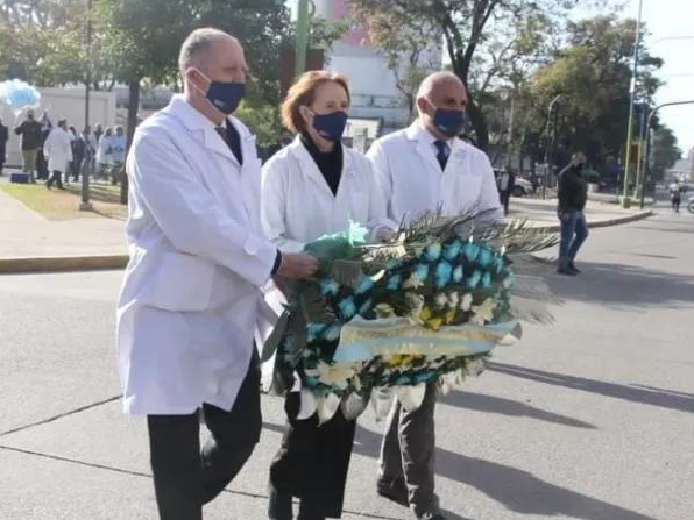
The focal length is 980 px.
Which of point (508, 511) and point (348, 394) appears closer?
point (348, 394)

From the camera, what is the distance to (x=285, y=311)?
3482mm

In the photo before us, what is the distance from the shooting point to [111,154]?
29.2 m

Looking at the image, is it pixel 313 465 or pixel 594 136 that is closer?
pixel 313 465

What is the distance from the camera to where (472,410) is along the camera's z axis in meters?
6.24

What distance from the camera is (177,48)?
64.5ft

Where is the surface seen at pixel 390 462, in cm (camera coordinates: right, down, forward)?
(20, 91, 438)

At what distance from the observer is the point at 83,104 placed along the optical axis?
3295 cm

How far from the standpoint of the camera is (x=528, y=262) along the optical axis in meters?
3.78

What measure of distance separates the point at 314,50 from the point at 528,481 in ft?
31.8

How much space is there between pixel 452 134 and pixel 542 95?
2057 inches

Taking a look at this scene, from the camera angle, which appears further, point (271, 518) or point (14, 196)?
point (14, 196)

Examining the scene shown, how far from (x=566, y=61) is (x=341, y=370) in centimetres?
5003

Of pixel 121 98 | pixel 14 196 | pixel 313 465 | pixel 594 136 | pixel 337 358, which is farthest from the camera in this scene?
pixel 594 136

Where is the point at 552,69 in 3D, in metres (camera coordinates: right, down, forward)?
(10.84, -10.07, 51.78)

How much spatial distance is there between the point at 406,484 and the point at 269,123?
23.1m

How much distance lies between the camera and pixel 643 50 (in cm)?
6211

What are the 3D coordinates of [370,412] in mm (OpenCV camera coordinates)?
(147, 942, 6008)

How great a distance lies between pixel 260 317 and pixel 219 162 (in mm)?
630

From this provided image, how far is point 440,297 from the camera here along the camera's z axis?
11.2ft

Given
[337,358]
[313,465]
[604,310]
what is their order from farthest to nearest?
[604,310], [313,465], [337,358]

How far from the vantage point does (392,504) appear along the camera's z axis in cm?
448

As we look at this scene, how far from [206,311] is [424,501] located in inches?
55.2
